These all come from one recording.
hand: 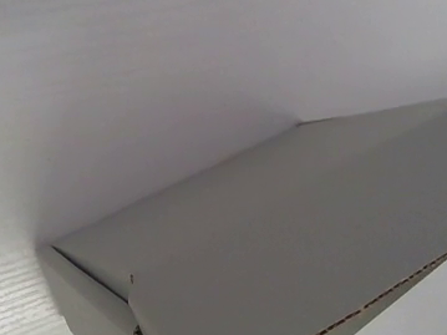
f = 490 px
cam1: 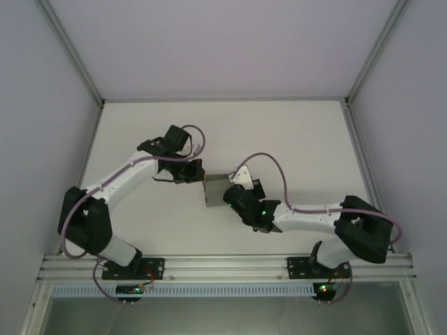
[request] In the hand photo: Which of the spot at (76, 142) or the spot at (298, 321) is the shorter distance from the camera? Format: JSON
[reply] {"answer": "spot at (298, 321)"}
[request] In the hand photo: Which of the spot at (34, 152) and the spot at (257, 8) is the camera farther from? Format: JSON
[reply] {"answer": "spot at (257, 8)"}
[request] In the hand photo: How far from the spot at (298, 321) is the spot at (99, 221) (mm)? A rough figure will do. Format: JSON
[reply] {"answer_mm": 135}
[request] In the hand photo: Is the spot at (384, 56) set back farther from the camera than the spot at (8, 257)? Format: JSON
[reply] {"answer": true}
